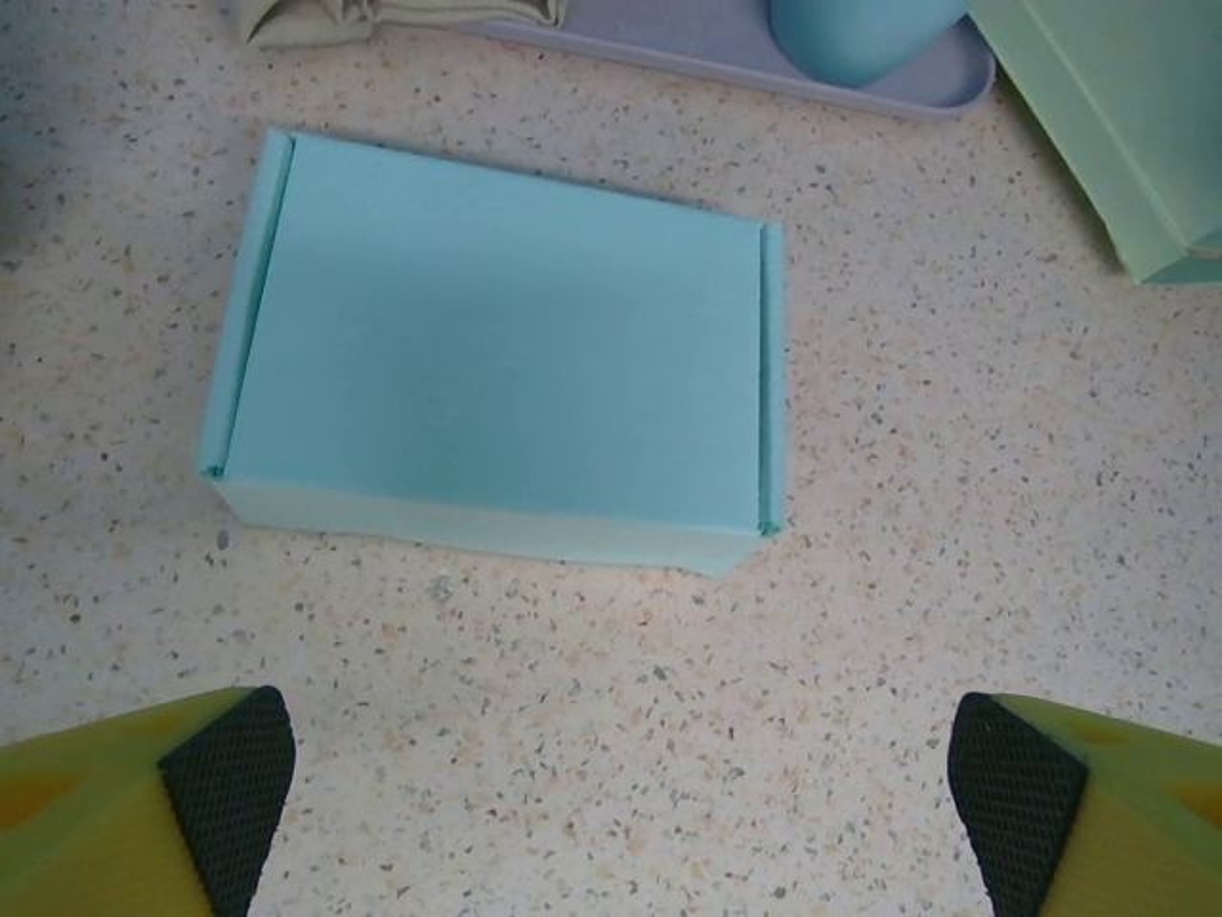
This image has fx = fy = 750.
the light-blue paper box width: 15 cm
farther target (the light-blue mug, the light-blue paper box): the light-blue mug
